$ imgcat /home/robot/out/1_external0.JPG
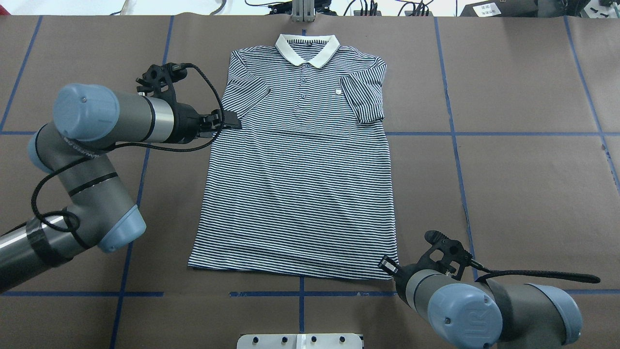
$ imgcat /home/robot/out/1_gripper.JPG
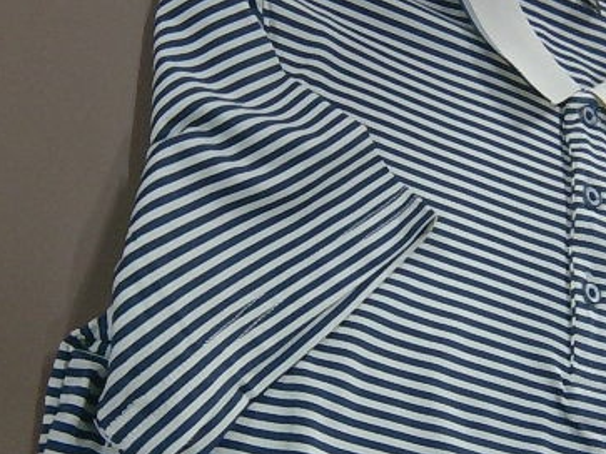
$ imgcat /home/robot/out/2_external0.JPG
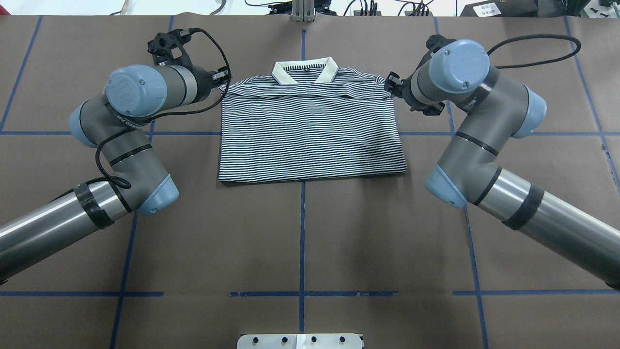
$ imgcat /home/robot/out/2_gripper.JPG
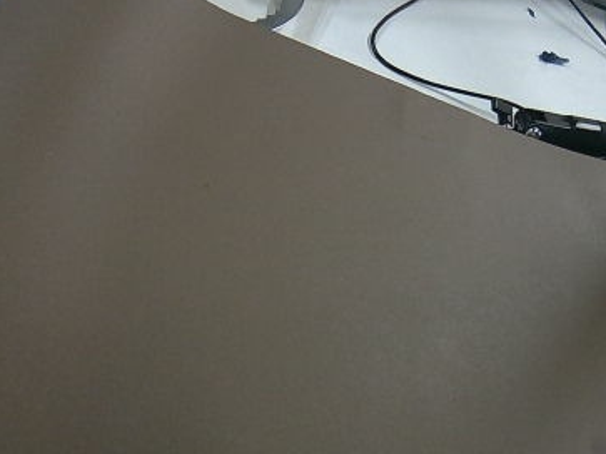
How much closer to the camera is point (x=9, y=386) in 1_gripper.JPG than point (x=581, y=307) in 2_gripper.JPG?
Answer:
4.2 in
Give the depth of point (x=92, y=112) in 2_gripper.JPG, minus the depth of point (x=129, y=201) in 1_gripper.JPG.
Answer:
1.9 in
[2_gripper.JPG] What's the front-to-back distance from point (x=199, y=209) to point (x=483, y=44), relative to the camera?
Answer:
12.9 in
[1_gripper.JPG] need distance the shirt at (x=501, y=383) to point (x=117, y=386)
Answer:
6.2 in
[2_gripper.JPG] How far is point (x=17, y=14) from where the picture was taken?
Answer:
14.6 in
